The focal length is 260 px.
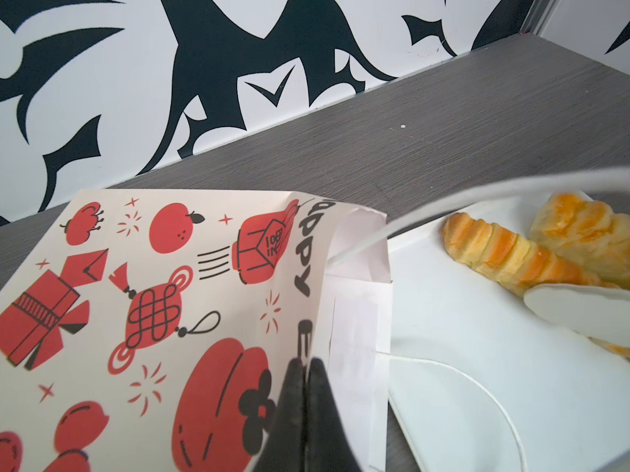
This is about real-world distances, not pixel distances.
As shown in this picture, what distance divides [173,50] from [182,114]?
0.268ft

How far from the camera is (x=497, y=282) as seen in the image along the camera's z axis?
28.2 cm

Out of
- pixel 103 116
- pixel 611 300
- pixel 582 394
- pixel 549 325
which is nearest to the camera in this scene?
pixel 611 300

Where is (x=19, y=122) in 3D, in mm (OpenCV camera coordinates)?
(-368, -132, 304)

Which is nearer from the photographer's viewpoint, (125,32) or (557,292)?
(557,292)

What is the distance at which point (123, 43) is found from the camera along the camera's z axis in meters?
0.300

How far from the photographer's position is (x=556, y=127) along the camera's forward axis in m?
0.401

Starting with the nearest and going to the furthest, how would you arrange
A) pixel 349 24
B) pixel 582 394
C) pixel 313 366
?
pixel 313 366 < pixel 582 394 < pixel 349 24

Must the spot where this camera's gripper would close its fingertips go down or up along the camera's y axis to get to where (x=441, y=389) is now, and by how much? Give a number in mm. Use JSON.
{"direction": "down", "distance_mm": 75}

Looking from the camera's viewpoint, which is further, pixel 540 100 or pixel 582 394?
pixel 540 100

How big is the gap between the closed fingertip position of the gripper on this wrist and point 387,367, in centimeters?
17.3

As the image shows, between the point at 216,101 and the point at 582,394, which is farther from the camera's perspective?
the point at 216,101

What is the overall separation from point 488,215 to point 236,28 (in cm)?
39.7

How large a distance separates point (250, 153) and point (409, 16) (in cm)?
35.3

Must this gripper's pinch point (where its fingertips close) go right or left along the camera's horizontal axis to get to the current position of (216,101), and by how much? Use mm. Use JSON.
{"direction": "left", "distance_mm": 148}

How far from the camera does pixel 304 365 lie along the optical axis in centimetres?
8.9

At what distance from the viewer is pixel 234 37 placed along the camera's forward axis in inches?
13.82

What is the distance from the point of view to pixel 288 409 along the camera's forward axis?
72 mm

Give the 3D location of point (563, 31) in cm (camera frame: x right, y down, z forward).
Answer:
(51.4, -39.8, 55.3)

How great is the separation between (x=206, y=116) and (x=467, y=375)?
453mm

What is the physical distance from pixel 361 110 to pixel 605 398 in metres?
0.419

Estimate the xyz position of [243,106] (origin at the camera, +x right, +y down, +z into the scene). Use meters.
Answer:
(-0.118, -0.200, 0.421)

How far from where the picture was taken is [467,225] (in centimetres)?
28.7

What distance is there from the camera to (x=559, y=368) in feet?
0.788

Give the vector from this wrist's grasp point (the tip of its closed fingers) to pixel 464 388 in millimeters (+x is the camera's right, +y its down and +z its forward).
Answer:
(132, 74, 139)

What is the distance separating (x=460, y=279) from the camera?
0.286 m

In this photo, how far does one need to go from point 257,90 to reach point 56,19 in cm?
24.1
